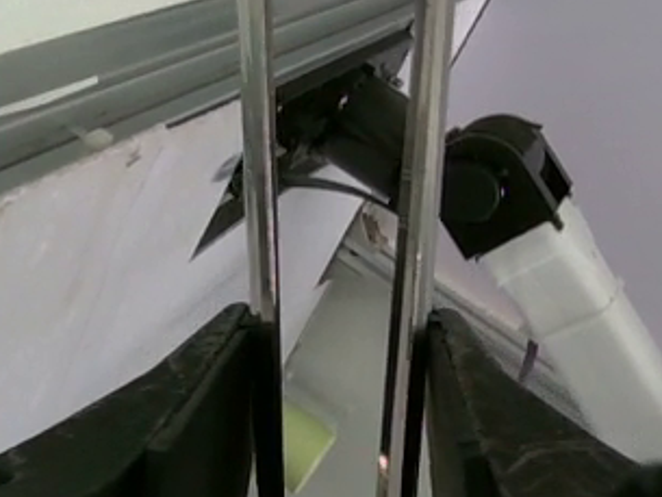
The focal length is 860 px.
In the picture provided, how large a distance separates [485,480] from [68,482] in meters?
0.036

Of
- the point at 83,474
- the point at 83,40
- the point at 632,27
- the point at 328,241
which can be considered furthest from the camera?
the point at 328,241

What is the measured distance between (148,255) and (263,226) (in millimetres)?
311

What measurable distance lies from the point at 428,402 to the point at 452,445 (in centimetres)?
3.8

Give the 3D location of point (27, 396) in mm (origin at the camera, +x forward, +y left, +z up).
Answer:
(414, 144, -70)

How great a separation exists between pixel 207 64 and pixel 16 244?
111mm

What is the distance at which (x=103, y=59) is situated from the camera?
29.3 centimetres

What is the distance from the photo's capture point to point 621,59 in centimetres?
74.1

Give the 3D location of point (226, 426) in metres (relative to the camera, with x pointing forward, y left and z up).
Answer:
(0.121, 0.014, -0.025)

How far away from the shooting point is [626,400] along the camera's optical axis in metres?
0.507

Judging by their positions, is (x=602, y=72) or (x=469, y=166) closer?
(x=469, y=166)

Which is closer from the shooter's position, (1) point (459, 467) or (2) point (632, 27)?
(1) point (459, 467)

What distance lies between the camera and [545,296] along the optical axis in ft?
1.647

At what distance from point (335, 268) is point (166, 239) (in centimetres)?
54.1

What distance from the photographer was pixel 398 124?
51.6cm

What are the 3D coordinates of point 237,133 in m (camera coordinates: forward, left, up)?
(0.437, 0.047, 0.059)

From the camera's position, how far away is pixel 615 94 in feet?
2.485

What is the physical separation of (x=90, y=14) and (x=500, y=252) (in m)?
0.301

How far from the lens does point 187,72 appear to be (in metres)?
0.354

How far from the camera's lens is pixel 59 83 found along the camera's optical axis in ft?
0.924

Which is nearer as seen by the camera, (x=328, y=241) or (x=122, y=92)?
(x=122, y=92)

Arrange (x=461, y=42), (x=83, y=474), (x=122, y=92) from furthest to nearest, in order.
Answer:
(x=461, y=42) → (x=122, y=92) → (x=83, y=474)

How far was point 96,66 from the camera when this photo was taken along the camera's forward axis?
294 mm
